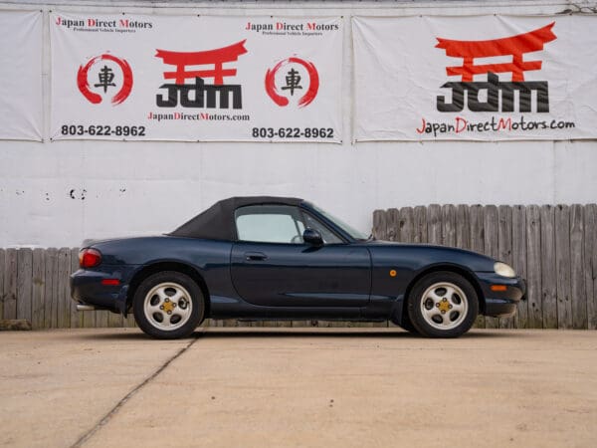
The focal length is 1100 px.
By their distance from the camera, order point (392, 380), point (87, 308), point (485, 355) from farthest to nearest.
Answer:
point (87, 308) → point (485, 355) → point (392, 380)

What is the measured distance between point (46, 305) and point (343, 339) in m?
5.07

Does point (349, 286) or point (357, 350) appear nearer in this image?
point (357, 350)

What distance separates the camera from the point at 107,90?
598 inches

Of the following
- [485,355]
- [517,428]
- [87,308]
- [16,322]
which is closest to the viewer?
[517,428]

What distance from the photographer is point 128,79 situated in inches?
599

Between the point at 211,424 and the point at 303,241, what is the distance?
552 cm

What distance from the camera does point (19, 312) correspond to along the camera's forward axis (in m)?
13.9

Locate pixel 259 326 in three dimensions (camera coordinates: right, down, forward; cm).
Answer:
(-49, 128, 1379)

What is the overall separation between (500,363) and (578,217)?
21.2ft

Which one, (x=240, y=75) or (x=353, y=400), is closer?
(x=353, y=400)

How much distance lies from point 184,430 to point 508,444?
151cm

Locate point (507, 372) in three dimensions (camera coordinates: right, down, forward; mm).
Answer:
(1395, 991, 7332)

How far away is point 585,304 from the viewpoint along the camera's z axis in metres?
13.8

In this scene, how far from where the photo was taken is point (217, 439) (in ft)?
16.4

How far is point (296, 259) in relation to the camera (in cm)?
1056

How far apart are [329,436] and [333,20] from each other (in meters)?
11.0

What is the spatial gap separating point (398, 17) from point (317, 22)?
3.75 feet

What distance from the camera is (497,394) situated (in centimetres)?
629

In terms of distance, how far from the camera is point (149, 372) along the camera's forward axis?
7352 millimetres

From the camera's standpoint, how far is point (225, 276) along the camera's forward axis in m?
10.5

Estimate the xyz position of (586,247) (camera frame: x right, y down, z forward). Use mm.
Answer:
(3641, 296, 13914)
